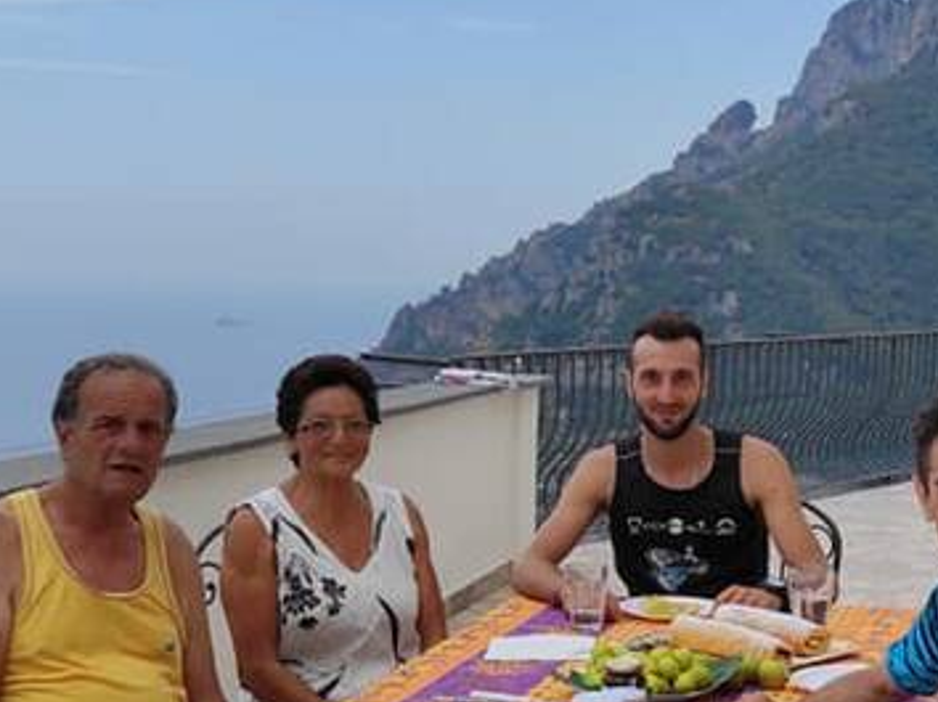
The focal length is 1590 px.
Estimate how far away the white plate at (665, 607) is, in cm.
311.7
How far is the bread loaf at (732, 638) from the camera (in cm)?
264.6
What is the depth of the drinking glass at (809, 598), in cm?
290.2
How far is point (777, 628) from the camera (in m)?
2.787
